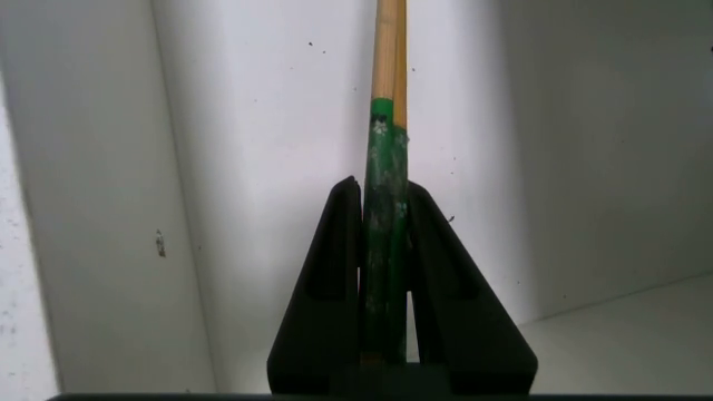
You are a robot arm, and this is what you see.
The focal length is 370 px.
what is distance between the spot at pixel column 671, row 274 and the spot at pixel column 221, row 56
A. 21 centimeters B. 12 centimeters C. 59 centimeters D. 35 centimeters
D. 35 centimeters

what is distance between the spot at pixel column 299, row 156 and the spot at pixel column 680, row 176
A. 18 centimeters B. 12 centimeters C. 7 centimeters D. 28 centimeters
D. 28 centimeters

what is distance between the spot at pixel column 515, row 74 and the spot at pixel column 564, row 242
A. 7 centimeters B. 4 centimeters C. 12 centimeters D. 2 centimeters
C. 12 centimeters

How far is the spot at pixel column 671, row 274 from where the picture was taken?
A. 100 centimeters B. 52 centimeters C. 27 centimeters D. 14 centimeters
C. 27 centimeters

Compute the depth of the spot at pixel column 221, row 56 in camera coordinates.
A. 21 centimeters B. 13 centimeters
A. 21 centimeters

What distance separates the spot at pixel column 515, row 74 from the camera?
A. 53 centimeters B. 11 centimeters C. 24 centimeters
C. 24 centimeters

what is distance of the spot at pixel column 299, row 156 to the camera
A. 10 centimeters B. 5 centimeters C. 22 centimeters
C. 22 centimeters

